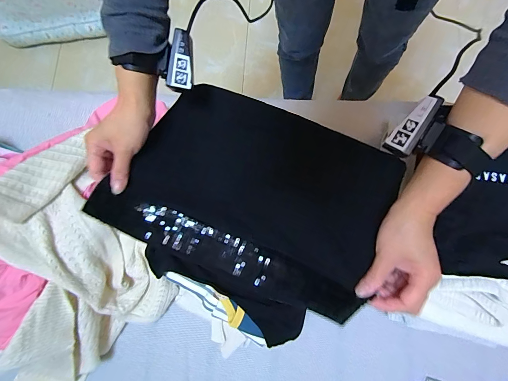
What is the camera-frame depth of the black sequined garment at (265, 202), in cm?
40.0
